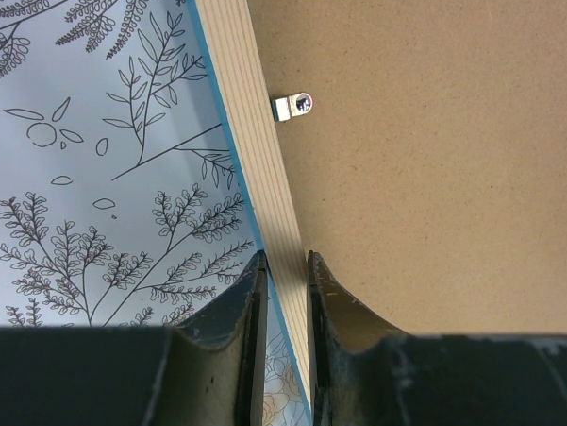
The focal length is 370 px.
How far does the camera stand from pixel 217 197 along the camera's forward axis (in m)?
0.15

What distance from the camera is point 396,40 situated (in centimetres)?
13.8

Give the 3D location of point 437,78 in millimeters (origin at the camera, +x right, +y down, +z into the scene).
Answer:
(62, -54, 148)

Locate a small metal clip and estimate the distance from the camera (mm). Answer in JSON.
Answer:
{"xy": [291, 106], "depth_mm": 131}

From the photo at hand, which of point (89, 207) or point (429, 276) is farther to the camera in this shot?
point (429, 276)

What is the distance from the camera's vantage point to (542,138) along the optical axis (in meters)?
0.17

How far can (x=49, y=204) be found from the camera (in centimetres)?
12.9

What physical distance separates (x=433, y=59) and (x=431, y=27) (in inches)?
0.45

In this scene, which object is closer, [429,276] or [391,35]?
[391,35]

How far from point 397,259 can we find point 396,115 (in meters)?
0.07

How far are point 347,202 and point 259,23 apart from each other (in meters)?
0.08

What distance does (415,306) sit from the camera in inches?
7.47

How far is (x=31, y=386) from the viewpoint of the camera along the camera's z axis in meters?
0.03

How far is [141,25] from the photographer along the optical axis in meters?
0.12

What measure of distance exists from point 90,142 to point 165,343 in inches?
4.44

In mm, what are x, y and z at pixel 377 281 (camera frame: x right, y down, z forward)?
(45, 33, 177)

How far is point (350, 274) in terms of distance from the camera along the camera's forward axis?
170 mm
